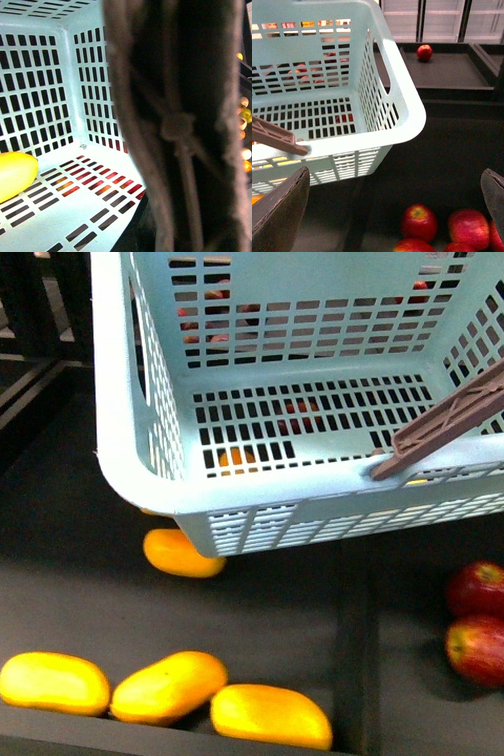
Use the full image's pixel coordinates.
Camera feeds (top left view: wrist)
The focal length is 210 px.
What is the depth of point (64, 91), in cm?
32.5
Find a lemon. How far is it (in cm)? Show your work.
Position in the image: (4, 178)
Edges: (9, 152), (9, 199)
Apparent span = 199 - 152 = 47 px
Real span ≈ 5.7 cm
Depth = focal length · real span / apparent span = 210 · 5.7 / 47 = 25.5 cm
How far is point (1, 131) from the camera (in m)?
0.268
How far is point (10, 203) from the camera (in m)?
0.254
